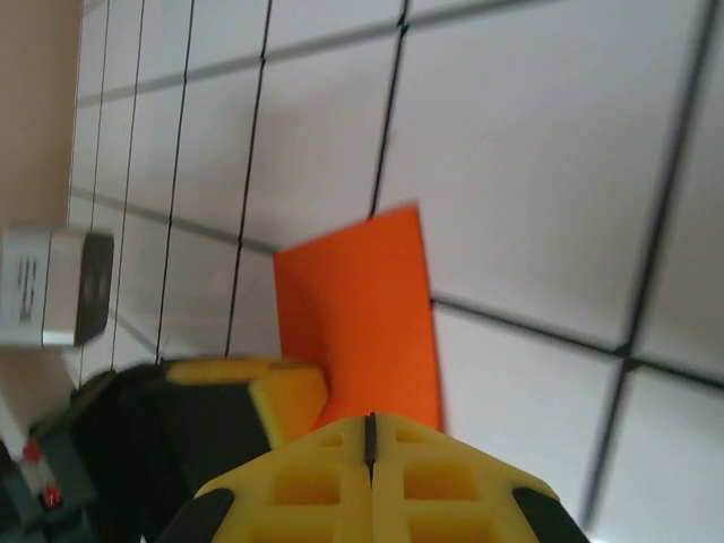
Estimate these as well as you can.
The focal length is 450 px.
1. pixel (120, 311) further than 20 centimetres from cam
Yep.
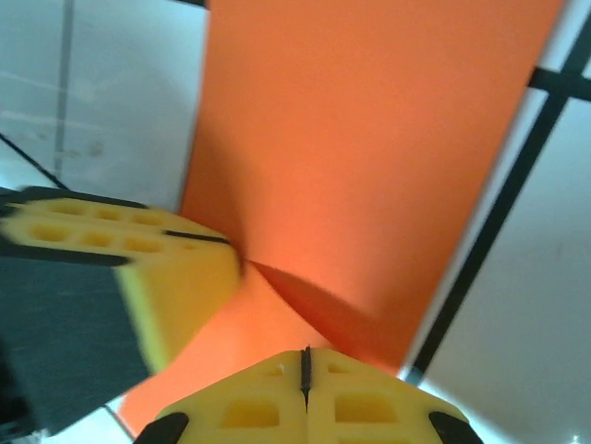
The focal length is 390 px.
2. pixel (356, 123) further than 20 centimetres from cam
Nope.
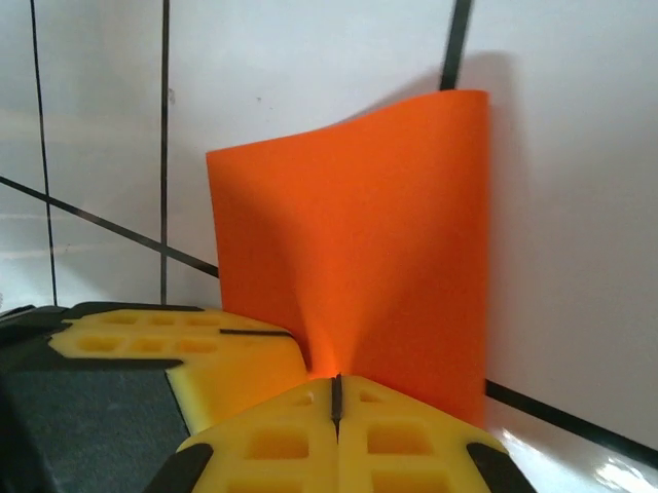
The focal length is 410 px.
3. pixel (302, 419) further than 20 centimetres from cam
Nope.
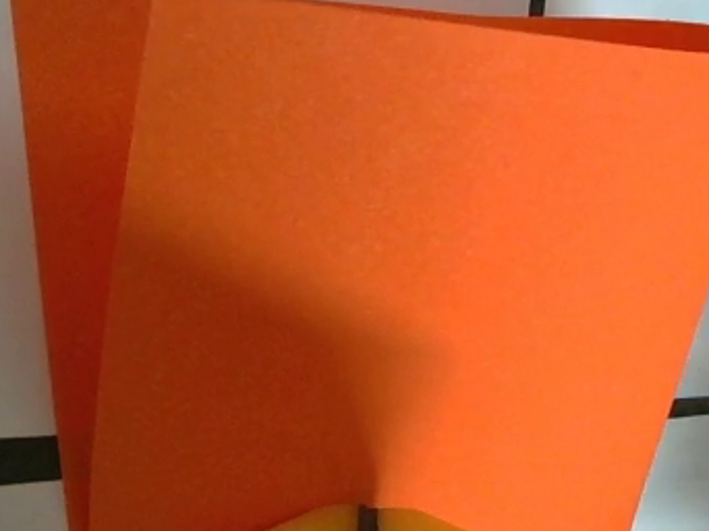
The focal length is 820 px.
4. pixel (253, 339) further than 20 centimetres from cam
Nope.
